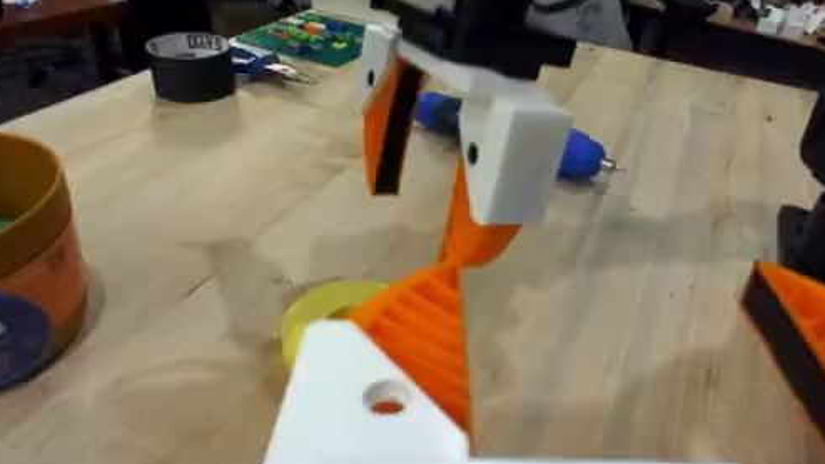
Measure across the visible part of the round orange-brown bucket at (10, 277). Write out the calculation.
Physical size ≈ 14.7 cm
Opposite edges: (10, 136), (10, 384)
Apparent size = 384 - 136 = 248 px
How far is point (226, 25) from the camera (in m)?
2.307
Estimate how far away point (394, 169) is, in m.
0.381
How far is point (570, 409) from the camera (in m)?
0.360
